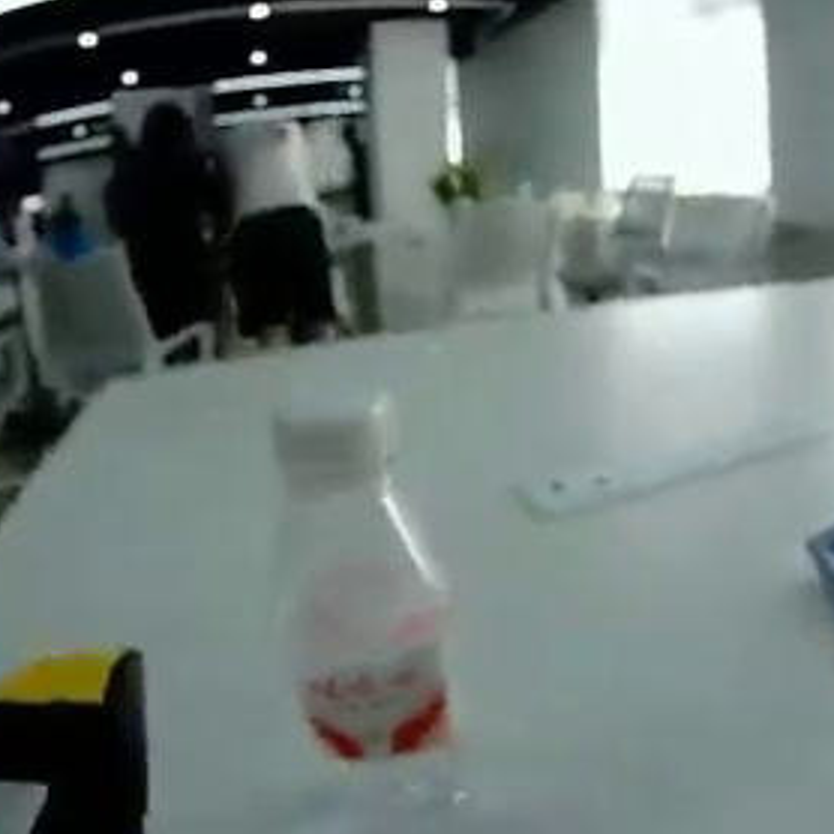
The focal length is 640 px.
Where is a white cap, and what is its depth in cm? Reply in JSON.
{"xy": [334, 433], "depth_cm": 15.8}
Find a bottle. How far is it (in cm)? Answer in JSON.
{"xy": [358, 604], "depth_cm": 16.4}
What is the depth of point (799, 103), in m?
2.68
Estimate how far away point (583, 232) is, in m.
3.18
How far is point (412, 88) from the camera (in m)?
5.12
